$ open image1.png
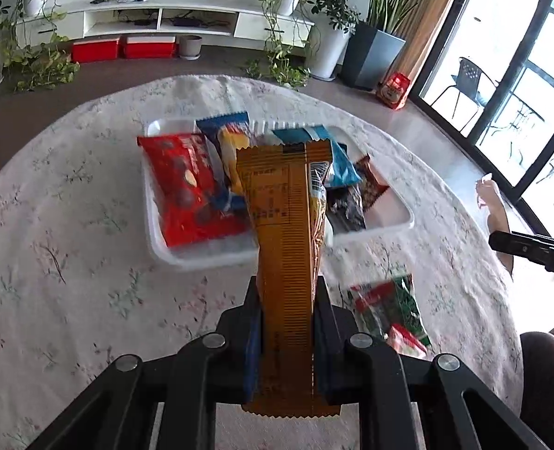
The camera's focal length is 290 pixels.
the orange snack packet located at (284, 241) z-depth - 0.103 m
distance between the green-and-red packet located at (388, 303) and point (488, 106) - 2.505 m
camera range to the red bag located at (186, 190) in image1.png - 0.229 m
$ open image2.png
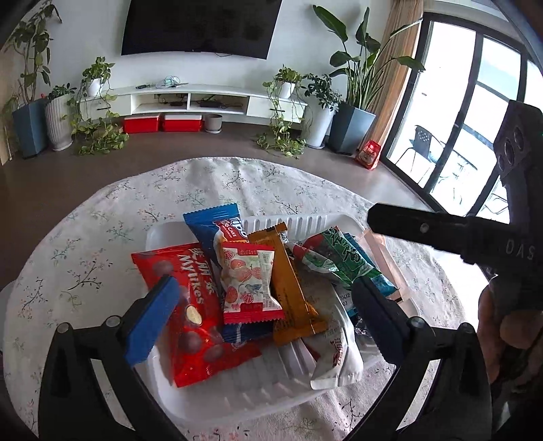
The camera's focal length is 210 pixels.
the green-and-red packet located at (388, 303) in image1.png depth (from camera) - 0.237 m
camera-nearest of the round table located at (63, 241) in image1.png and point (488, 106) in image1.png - the round table located at (63, 241) in image1.png
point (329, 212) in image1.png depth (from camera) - 0.297 m
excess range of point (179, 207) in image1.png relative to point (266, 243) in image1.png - 0.123 m
